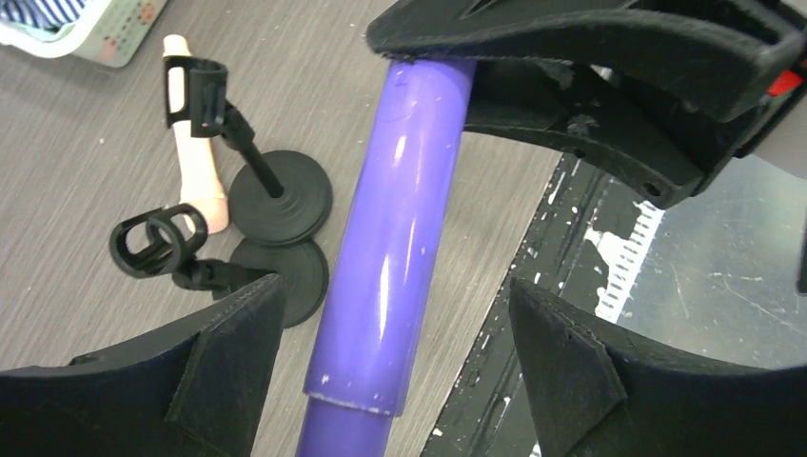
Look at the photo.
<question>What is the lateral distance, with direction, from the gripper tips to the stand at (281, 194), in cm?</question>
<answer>12.6 cm left</answer>
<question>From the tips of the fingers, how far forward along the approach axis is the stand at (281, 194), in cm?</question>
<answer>roughly 22.6 cm</answer>
